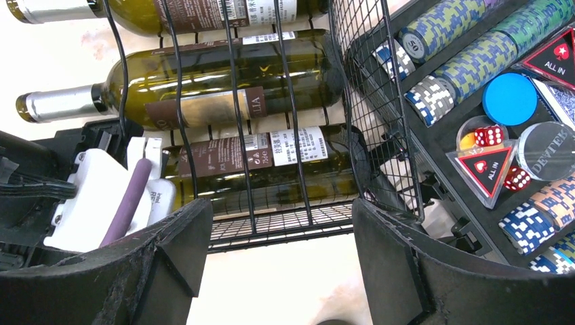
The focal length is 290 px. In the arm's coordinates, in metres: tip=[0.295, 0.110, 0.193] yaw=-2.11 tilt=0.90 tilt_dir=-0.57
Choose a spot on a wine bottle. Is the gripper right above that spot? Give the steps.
Wine bottle: pixel (89, 101)
Where the gripper would land: (276, 192)
Error right in the image ≈ -0.169 m
Error up in the image ≈ 0.080 m
Image right, in the arm's axes = (cos(yaw), sin(yaw)) = (cos(-2.11), sin(-2.11)) = (-0.513, -0.858)
Image up, in the arm's axes = (-sin(yaw), cos(yaw)) = (0.858, -0.513)
Move = error right × image right + error up × image up = -0.169 × (-0.513, -0.858) + 0.080 × (0.858, -0.513) = (0.155, 0.104) m
Goal = tip + move = (0.295, 0.110) + (0.155, 0.104) = (0.450, 0.214) m
Distance to move = √(0.155² + 0.104²) = 0.187 m
Lined up (within 0.02 m)? 0.187 ≥ 0.02, so no
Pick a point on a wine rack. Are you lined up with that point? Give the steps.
Wine rack: pixel (386, 181)
Where the gripper would land: (276, 192)
Error right in the image ≈ 0.118 m
Error up in the image ≈ 0.010 m
Image right, in the arm's axes = (cos(yaw), sin(yaw)) = (cos(-2.11), sin(-2.11)) = (-0.513, -0.858)
Image up, in the arm's axes = (-sin(yaw), cos(yaw)) = (0.858, -0.513)
Move = error right × image right + error up × image up = 0.118 × (-0.513, -0.858) + 0.010 × (0.858, -0.513) = (-0.052, -0.106) m
Goal = tip + move = (0.295, 0.110) + (-0.052, -0.106) = (0.243, 0.004) m
Distance to move = √((-0.052)² + (-0.106)²) = 0.118 m
Lined up (within 0.02 m)? 0.118 ≥ 0.02, so no
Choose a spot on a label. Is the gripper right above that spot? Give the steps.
Label: pixel (208, 108)
Where the gripper would land: (276, 192)
Error right in the image ≈ -0.060 m
Error up in the image ≈ 0.073 m
Image right, in the arm's axes = (cos(yaw), sin(yaw)) = (cos(-2.11), sin(-2.11)) = (-0.513, -0.858)
Image up, in the arm's axes = (-sin(yaw), cos(yaw)) = (0.858, -0.513)
Move = error right × image right + error up × image up = -0.060 × (-0.513, -0.858) + 0.073 × (0.858, -0.513) = (0.093, 0.014) m
Goal = tip + move = (0.295, 0.110) + (0.093, 0.014) = (0.388, 0.124) m
Distance to move = √(0.093² + 0.014²) = 0.094 m
Lined up (within 0.02 m)? 0.094 ≥ 0.02, so no
